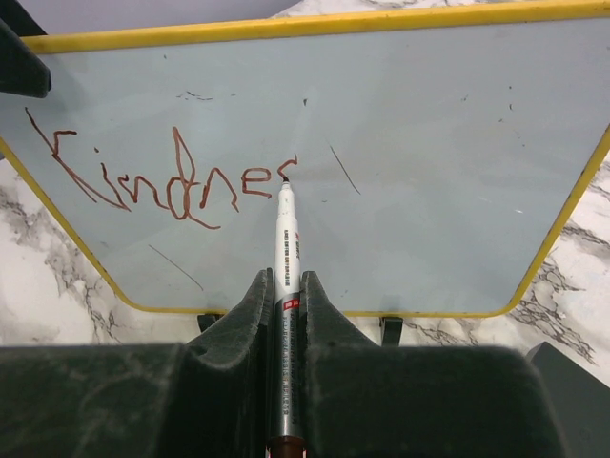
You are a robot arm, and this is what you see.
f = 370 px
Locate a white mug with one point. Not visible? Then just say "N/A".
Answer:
N/A
Estimate, in the real 3D scene, the distance from the spot at pixel <267, 330> to the spot at pixel <150, 194>. (in centimeters)
Answer:
14.6
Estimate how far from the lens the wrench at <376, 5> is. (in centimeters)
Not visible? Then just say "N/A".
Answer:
N/A
At which pixel can you see the white marker, and how far away, in centimeters? Not visible? Then just say "N/A".
Answer:
<283, 239>, 15.3 cm
